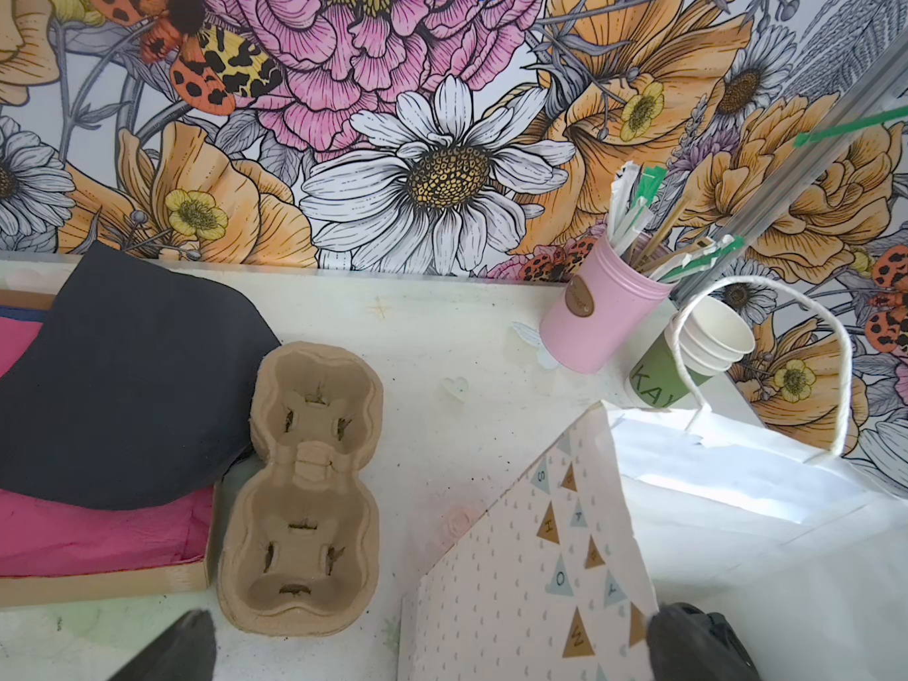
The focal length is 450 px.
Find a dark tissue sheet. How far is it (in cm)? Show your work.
Pixel: (112, 423)
Edges: (64, 503), (144, 261)
Size in pixels = sqrt((144 - 64)^2 + (503 - 261)^2) = 255 px
Physical size ≈ 19.4 cm
Distance from the camera = focal length * physical size / size in pixels = 450 * 19.4 / 255 = 34.2 cm
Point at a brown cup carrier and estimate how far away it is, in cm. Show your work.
Pixel: (297, 575)
Edges: (285, 635), (342, 349)
Size in pixels = sqrt((342 - 285)^2 + (635 - 349)^2) = 292 px
Physical size ≈ 21.5 cm
Distance from the camera = focal length * physical size / size in pixels = 450 * 21.5 / 292 = 33.1 cm
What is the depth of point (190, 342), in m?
0.372
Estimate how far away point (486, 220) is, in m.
0.614
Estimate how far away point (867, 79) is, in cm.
61.5
